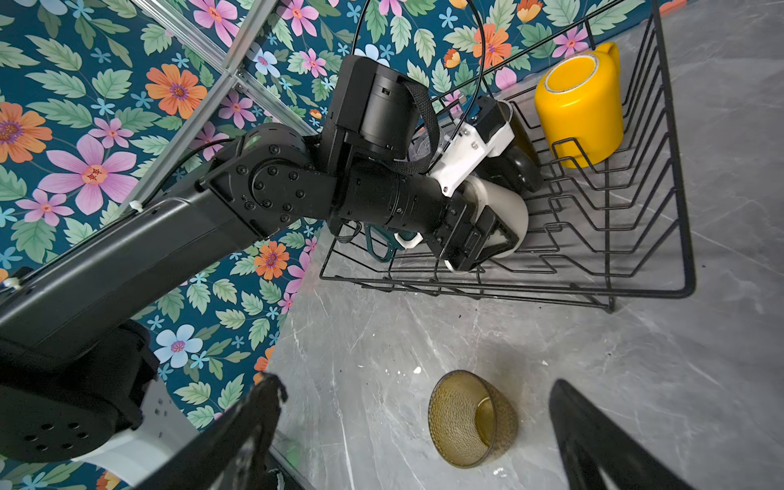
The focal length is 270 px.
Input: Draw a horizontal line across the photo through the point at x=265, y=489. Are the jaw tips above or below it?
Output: above
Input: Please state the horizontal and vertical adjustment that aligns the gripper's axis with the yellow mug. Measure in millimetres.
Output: right by 172 / up by 86
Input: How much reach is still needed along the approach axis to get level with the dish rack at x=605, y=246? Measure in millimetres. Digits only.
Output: 209
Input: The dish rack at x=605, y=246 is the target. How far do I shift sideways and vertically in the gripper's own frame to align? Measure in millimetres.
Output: right by 224 / down by 62
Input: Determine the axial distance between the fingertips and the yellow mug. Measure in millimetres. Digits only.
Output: 246
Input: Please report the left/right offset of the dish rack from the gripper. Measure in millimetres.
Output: right by 224
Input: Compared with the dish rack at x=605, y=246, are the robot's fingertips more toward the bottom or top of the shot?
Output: bottom
